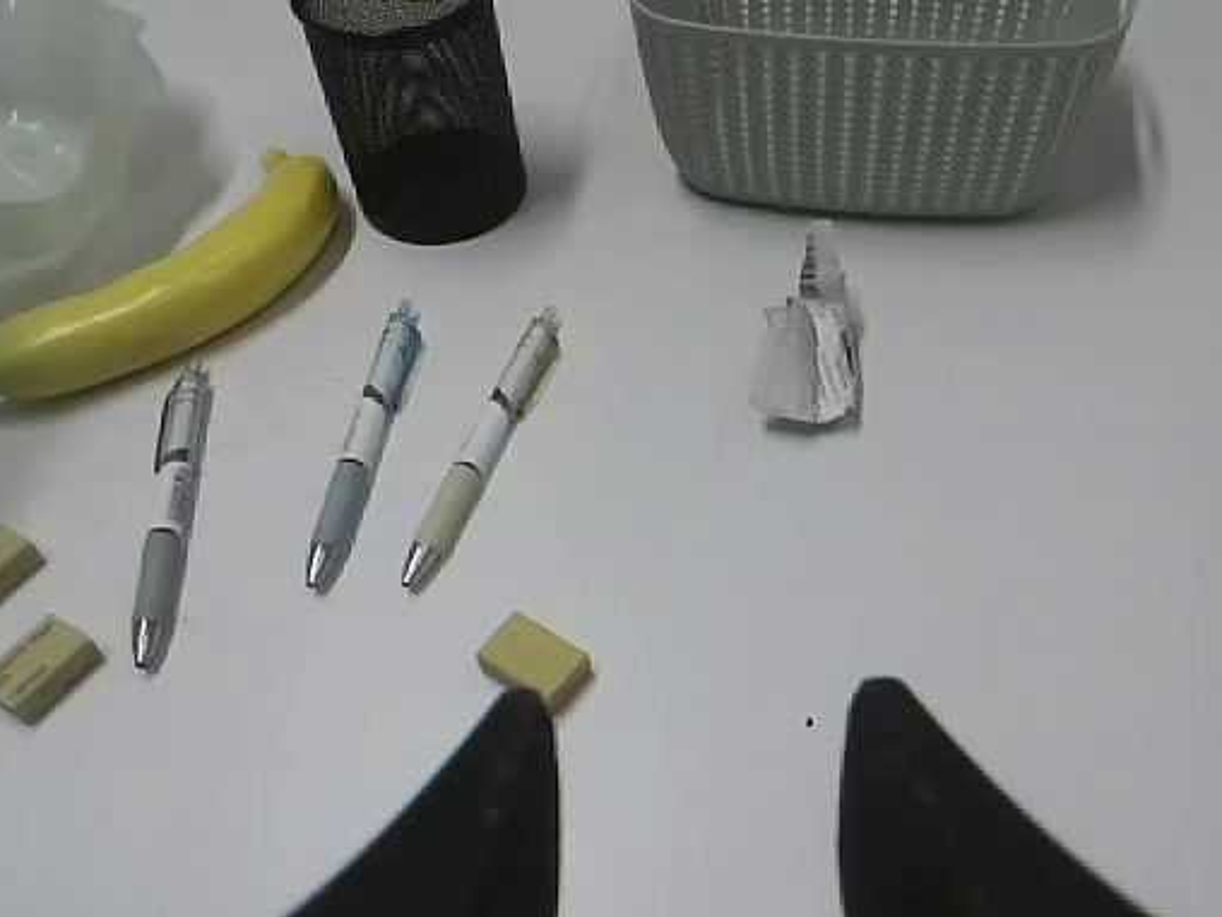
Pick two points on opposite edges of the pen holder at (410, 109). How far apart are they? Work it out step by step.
Actual span ~ 7.5 cm
Edge pixels: (336, 129), (511, 96)
Span in pixels = sqrt((511 - 336)**2 + (129 - 96)**2) = 178 px
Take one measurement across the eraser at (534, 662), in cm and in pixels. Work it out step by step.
Actual span ~ 3.5 cm
Edge pixels: (491, 636), (581, 690)
Span in pixels = sqrt((581 - 491)**2 + (690 - 636)**2) = 105 px
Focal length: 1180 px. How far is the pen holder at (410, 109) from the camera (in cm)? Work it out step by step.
Depth = focal length * actual span / span in pixels = 1180 * 7.5 / 178 = 49.7 cm
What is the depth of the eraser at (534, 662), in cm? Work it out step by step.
Depth = focal length * actual span / span in pixels = 1180 * 3.5 / 105 = 39.3 cm
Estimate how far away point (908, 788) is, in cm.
9.6
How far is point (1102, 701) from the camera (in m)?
0.375
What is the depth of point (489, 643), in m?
0.385
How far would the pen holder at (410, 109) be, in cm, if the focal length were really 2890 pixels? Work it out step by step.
Depth = focal length * actual span / span in pixels = 2890 * 7.5 / 178 = 121.8 cm
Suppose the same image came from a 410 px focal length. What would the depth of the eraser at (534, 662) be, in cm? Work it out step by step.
Depth = focal length * actual span / span in pixels = 410 * 3.5 / 105 = 13.7 cm
